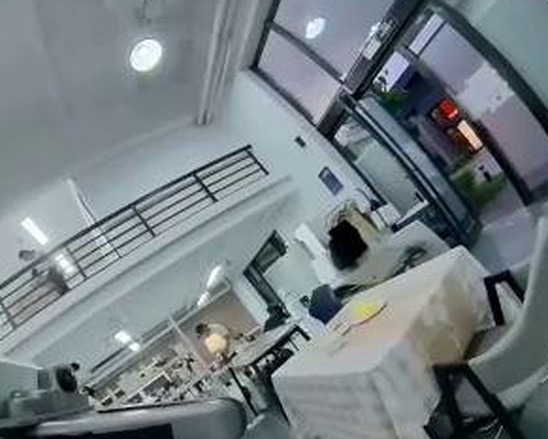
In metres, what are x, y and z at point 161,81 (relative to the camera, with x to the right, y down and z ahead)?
(-2.166, -2.930, 5.639)

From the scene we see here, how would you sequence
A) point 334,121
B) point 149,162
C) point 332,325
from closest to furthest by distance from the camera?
1. point 332,325
2. point 334,121
3. point 149,162

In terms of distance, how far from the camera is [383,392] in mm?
622

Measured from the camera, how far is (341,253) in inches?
193.63

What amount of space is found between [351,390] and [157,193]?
4.687m

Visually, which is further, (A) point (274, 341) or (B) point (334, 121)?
(B) point (334, 121)

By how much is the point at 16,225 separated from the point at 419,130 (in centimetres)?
771.9

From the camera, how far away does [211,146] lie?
5914mm

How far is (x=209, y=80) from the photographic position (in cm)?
516.0

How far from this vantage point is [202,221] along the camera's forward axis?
416.9 centimetres

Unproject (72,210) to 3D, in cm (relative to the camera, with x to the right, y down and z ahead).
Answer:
(-412.0, -43.2, 517.3)

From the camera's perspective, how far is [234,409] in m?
0.120

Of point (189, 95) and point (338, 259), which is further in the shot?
point (189, 95)

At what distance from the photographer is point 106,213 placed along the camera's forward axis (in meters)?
4.503

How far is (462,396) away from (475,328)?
0.302 m

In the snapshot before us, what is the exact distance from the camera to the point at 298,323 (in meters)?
2.299

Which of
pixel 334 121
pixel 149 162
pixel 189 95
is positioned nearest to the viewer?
pixel 334 121

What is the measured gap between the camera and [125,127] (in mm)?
5375

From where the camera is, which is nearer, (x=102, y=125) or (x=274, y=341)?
(x=274, y=341)

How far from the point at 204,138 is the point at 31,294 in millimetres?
4411

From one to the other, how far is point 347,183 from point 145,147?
3785 millimetres

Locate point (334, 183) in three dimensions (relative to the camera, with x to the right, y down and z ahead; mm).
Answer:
(992, -604, 4916)

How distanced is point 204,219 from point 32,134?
11.821 feet
